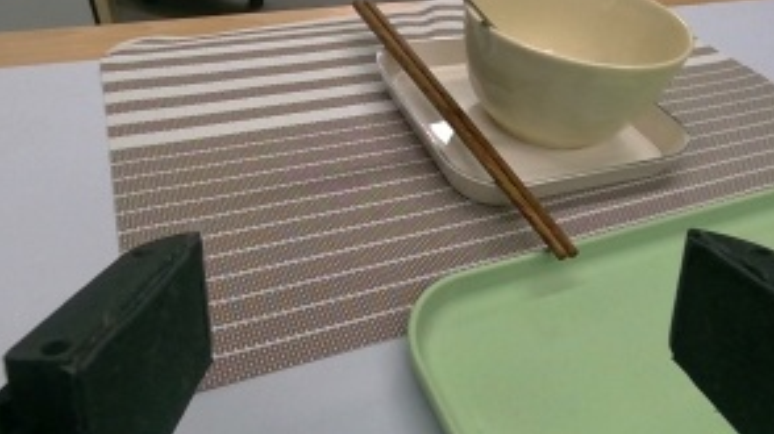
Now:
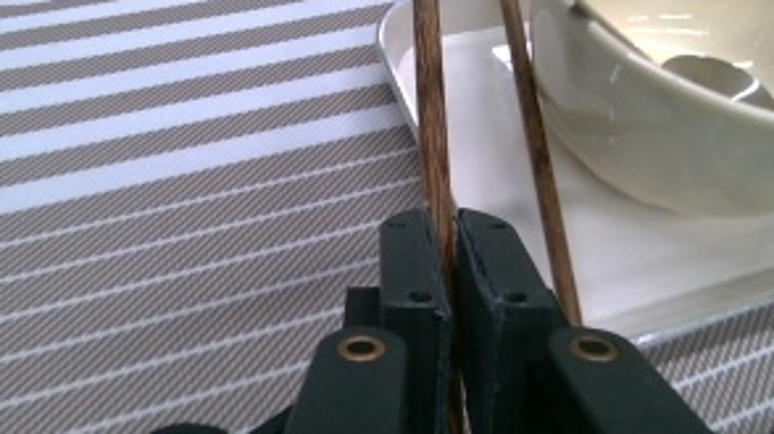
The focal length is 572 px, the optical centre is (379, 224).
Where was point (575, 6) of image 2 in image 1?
[483, 22]
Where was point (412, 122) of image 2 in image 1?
[402, 106]
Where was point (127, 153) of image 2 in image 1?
[229, 119]
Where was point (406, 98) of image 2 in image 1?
[395, 93]
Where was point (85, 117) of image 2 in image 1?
[200, 102]
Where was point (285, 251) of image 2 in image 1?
[330, 162]
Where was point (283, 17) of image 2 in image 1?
[314, 58]
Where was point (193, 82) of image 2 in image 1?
[264, 87]
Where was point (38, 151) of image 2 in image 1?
[174, 116]
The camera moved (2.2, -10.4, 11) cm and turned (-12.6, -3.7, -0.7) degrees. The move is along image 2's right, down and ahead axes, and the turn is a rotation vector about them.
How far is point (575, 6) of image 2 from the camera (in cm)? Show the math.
Match in image 1: (483, 22)
Lens distortion: small
Without the rotation = (483, 22) rotated by (12.6, 3.7, 0.7) degrees = (540, -137)
Parallax in y = -137 - 6 = -143 px
Pixels from centre = -137 - 224 = -361 px
Depth = (focal length * move down - pixels from centre * move ahead) / parallax = (572 * (-10.4) - (-361) * 11) / (-143) = (-5948.8 - (-3971)) / (-143) = -1977.8 / (-143) = 13.8 cm
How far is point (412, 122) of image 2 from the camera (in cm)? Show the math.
Match in image 1: (402, 106)
Lens distortion: small
Without the rotation = (402, 106) rotated by (12.6, 3.7, 0.7) degrees = (445, -34)
Parallax in y = -34 - 122 = -156 px
Pixels from centre = -34 - 224 = -258 px
Depth = (focal length * move down - pixels from centre * move ahead) / parallax = (572 * (-10.4) - (-258) * 11) / (-156) = (-5948.8 - (-2838)) / (-156) = -3110.8 / (-156) = 19.9 cm
